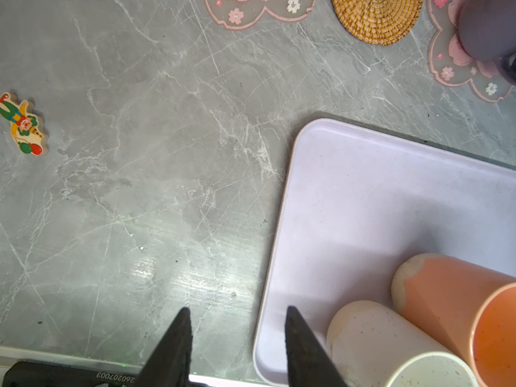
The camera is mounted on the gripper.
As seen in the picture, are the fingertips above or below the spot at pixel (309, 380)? above
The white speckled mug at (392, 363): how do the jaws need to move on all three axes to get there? right by 11.7 cm; down by 11.1 cm; forward by 4.5 cm
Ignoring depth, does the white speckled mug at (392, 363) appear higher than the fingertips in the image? no
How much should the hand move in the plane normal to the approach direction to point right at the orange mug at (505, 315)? right by 25.4 cm; down by 12.2 cm
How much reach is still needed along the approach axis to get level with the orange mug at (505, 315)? 9.1 cm
